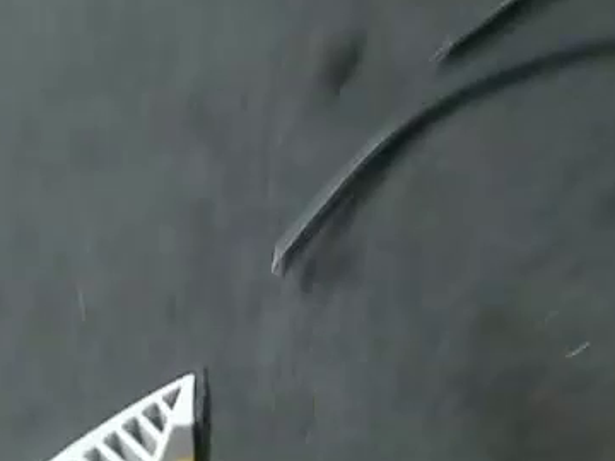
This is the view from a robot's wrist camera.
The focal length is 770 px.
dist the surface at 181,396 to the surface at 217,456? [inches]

2.7 inches

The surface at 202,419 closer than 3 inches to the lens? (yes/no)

no

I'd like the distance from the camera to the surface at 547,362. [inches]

6.5 inches

